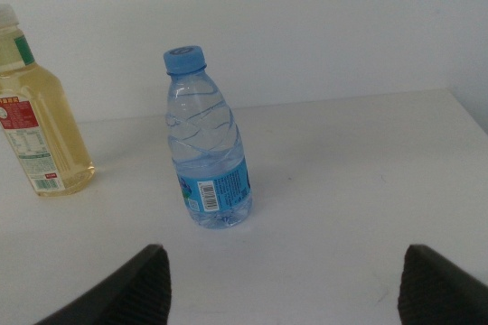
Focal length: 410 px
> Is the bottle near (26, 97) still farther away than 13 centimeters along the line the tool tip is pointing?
Yes
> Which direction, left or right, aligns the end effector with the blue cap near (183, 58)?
Left
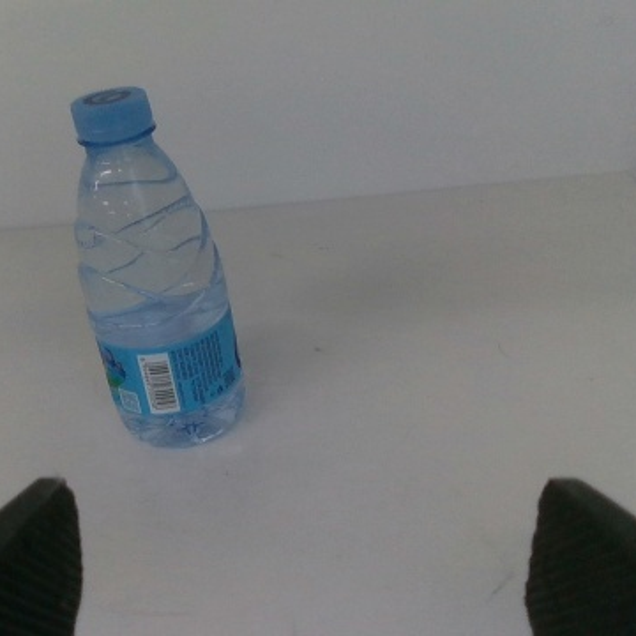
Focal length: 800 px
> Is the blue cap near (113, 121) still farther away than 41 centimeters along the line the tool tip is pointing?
No
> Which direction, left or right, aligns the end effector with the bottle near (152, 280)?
Left
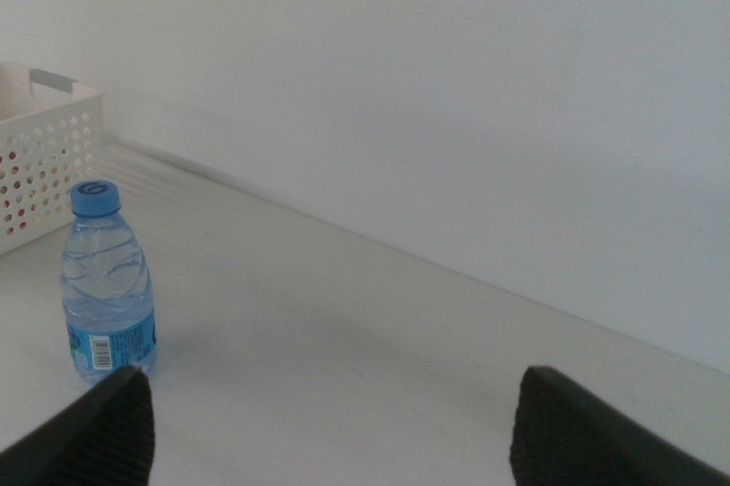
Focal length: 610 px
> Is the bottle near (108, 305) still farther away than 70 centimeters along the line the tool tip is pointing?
No
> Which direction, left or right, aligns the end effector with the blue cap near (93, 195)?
Left
